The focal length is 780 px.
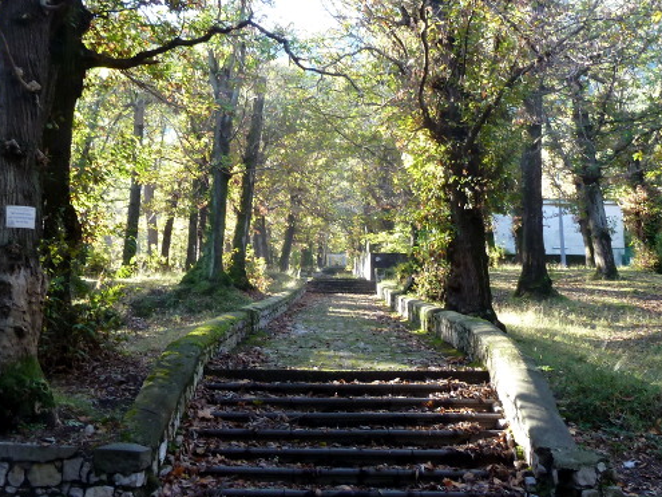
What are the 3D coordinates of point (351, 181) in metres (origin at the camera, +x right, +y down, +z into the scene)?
(0.96, -3.17, 36.47)

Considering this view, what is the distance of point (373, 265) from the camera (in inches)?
1429

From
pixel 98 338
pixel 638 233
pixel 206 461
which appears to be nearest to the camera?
pixel 206 461

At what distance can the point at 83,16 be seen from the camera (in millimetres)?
9338

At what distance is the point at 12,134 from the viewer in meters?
7.20

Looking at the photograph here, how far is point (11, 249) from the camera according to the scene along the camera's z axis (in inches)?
279

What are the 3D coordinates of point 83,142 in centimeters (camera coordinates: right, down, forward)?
(-358, -153, 1125)

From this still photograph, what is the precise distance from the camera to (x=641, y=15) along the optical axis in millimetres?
13010

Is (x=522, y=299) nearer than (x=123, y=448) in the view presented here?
No

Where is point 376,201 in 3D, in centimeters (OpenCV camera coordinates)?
(185, -190, 3125)

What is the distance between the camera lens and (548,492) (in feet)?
22.4

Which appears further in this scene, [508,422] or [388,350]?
[388,350]

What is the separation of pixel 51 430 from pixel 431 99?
376 inches

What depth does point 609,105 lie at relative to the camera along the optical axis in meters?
20.0

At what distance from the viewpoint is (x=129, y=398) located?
27.6ft

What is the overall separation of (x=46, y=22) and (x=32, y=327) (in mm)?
2970

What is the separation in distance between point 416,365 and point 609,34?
6.97 m

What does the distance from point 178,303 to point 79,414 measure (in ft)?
39.0

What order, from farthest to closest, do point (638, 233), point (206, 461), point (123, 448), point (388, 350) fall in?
point (638, 233), point (388, 350), point (206, 461), point (123, 448)

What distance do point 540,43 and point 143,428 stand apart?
8776 millimetres

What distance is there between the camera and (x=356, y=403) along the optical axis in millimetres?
9115

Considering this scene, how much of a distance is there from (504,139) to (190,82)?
5.87m

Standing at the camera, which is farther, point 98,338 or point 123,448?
point 98,338
